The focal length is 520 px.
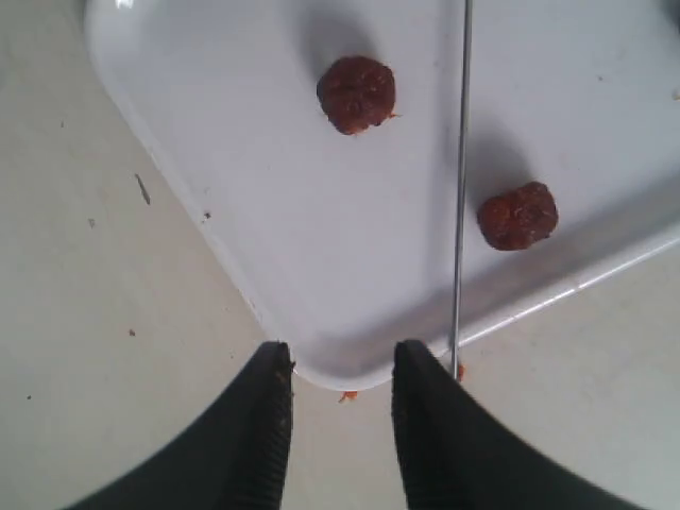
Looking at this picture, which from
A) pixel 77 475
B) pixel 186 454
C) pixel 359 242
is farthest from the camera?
pixel 77 475

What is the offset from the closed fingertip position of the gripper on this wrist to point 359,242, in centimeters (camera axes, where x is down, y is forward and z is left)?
(-3.0, 9.0, -0.7)

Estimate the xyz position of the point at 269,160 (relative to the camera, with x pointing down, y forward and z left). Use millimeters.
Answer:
(-30, 212, 28)

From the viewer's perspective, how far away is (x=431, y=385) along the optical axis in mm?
94

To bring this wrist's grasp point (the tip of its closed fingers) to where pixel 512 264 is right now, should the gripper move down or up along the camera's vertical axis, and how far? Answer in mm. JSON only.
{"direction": "up", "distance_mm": 22}

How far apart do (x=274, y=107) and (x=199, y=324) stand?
104 millimetres

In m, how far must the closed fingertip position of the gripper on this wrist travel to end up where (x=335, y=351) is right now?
0.10

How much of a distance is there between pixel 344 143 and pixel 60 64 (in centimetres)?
13.0

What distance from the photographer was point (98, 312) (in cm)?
25.1

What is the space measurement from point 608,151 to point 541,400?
99mm

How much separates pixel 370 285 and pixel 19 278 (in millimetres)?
174

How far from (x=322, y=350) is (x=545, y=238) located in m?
0.10

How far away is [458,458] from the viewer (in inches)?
2.85

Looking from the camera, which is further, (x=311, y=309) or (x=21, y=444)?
(x=21, y=444)

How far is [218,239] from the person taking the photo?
8.70 inches

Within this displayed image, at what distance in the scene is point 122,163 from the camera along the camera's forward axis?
0.756ft

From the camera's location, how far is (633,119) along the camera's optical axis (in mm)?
178

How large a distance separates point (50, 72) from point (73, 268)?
0.09m

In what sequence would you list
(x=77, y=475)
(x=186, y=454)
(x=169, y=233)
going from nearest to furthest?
(x=186, y=454)
(x=169, y=233)
(x=77, y=475)

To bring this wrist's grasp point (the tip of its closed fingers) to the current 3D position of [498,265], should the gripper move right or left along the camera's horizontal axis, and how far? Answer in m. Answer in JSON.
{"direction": "right", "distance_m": 0.059}

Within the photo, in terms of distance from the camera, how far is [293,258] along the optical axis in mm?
219

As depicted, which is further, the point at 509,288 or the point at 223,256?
the point at 223,256

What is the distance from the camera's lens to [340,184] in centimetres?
20.7

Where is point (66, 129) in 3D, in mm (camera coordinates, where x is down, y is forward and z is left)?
(-46, 233, 120)

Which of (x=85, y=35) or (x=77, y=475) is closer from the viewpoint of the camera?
(x=85, y=35)

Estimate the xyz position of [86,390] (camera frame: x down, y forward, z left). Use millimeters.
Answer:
(78, 263, 125)

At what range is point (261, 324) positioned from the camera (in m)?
0.22
